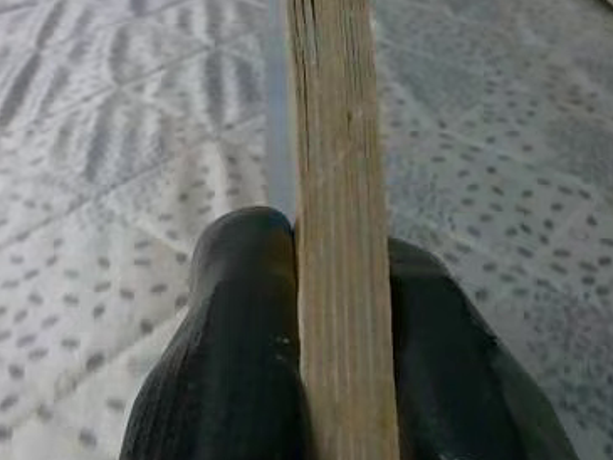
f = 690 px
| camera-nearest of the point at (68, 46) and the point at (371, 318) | The point at (371, 318). |
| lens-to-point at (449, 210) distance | 380 mm. |
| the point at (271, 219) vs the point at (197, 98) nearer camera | The point at (271, 219). |
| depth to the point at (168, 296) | 319 mm. |
